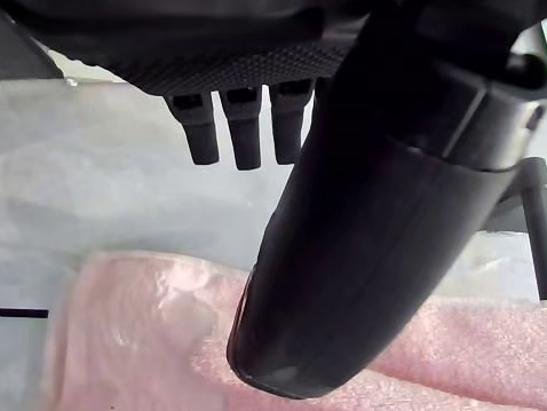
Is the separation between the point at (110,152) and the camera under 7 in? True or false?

False

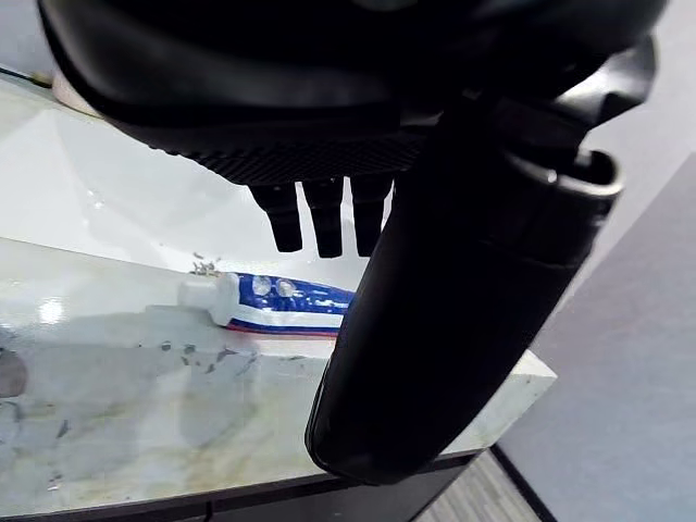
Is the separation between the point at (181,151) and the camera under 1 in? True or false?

False

